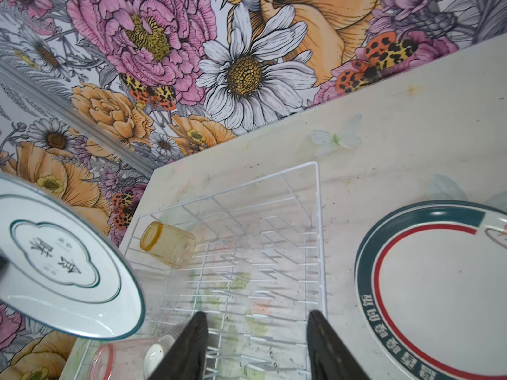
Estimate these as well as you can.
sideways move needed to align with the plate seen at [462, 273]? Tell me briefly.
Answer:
Just about 8.7 in to the right.
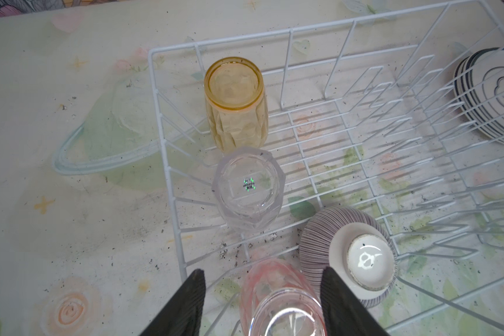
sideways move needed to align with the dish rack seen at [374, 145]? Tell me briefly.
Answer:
Just about 7.4 in to the right.
